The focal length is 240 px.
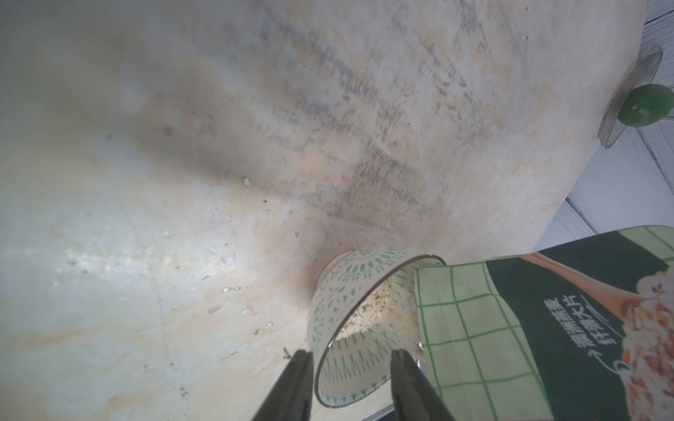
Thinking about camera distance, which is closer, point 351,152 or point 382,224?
point 351,152

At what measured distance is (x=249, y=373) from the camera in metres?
0.18

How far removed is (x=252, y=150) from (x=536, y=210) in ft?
1.74

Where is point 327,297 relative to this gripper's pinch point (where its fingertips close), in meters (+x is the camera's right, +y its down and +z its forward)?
(-0.009, -0.009, 0.042)

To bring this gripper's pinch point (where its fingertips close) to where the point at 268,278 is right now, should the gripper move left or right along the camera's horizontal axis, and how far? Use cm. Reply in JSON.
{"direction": "left", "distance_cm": 5.0}

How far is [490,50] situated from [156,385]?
1.046ft

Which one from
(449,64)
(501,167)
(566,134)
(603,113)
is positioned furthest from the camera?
(603,113)

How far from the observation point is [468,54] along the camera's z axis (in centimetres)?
17.3

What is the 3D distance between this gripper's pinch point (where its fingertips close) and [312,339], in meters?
0.04

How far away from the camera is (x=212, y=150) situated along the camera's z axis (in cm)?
10.6

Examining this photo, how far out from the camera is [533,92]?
0.25 metres

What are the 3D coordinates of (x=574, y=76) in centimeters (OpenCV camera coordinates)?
(28.6, -16.9, 29.2)

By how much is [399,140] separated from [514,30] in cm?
13.4

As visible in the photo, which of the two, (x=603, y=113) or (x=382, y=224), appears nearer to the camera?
(x=382, y=224)

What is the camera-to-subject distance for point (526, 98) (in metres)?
0.25

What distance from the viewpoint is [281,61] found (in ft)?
0.35

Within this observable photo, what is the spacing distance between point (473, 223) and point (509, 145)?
95 millimetres

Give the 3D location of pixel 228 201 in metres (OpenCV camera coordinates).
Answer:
(-0.059, -0.009, 0.120)

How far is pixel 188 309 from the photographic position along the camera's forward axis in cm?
13.3

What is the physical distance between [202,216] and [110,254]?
0.123 feet

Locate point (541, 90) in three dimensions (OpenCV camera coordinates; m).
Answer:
(0.217, -0.135, 0.259)

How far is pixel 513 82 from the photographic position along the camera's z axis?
0.726 feet

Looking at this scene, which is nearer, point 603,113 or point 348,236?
point 348,236

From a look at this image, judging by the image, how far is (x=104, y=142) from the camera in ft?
0.28

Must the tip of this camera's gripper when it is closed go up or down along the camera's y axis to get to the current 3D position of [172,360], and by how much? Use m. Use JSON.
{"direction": "down", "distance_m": 0.027}

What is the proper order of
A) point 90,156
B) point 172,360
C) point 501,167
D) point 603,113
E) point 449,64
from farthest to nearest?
point 603,113
point 501,167
point 449,64
point 172,360
point 90,156

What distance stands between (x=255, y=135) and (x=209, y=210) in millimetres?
42
